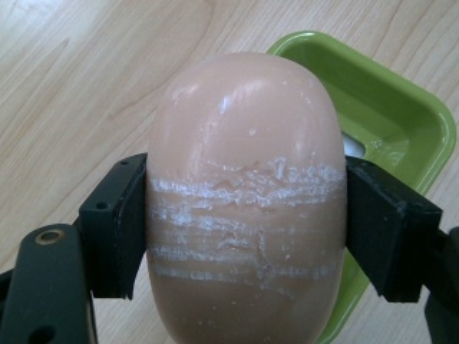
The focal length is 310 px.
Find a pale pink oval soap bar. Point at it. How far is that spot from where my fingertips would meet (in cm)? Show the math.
Where the fingertips would meet: at (237, 192), depth ≈ 11.4 cm
Pale pink oval soap bar: at (245, 199), depth ≈ 7.2 cm
Forward = object depth − fingertip depth = 7.2 − 11.4 = -4.2 cm
Right of the fingertips ≈ -0.1 cm
Down from the fingertips ≈ -0.1 cm
Distance = √(forward² + right² + down²) = √((-4.2)² + (-0.1)² + (-0.1)²) = 4.2 cm
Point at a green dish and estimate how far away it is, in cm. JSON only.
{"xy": [395, 118], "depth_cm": 15.5}
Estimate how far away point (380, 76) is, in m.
0.142
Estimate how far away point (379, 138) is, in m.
0.164
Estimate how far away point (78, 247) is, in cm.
6.3
